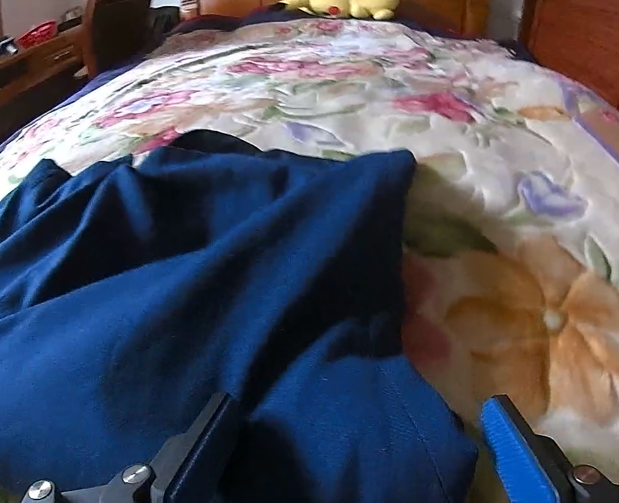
<question>depth from camera for the spot at <531, 301></question>
<answer>20.4 cm</answer>
<question>What's the depth of the spot at <501, 49> in this frame?</question>
<answer>108.6 cm</answer>
<question>Could you estimate how far the spot at <506, 383> is from the camera?</question>
<answer>16.3 cm</answer>
<question>How far away from the viewer does the spot at <526, 297> sit?</question>
<answer>20.7 cm</answer>
<question>The spot at <566, 312> and the spot at <477, 412>: which is further from the camera?</question>
<answer>The spot at <566, 312></answer>
<question>Report the depth value at the spot at <401, 482>.</question>
<answer>9.7 cm</answer>
